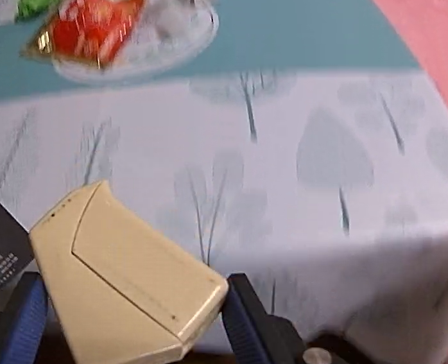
<question>Give me the range from the camera to the beige box at pixel (127, 282).</question>
<answer>The beige box at pixel (127, 282) sits about 10.6 centimetres away.</answer>
<question>Distance of the surface at (328, 156) from the lens?</question>
<answer>I'd say 28.8 centimetres.</answer>
<question>Of the two, the surface at (233, 232) and the surface at (89, 92), which is closest to the camera?</question>
<answer>The surface at (233, 232) is nearer the lens.</answer>
<question>Of the two, the surface at (342, 177) and the surface at (439, 60), which one is farther back?</question>
<answer>The surface at (439, 60) lies farther out.</answer>
<question>If you measured straight from the beige box at pixel (127, 282) to the surface at (363, 342) with a ruler, what would you get?</question>
<answer>Approximately 35.0 centimetres.</answer>
<question>quick check: the surface at (318, 270) or the surface at (363, 342) closer to cam?</question>
<answer>The surface at (318, 270) is nearer.</answer>
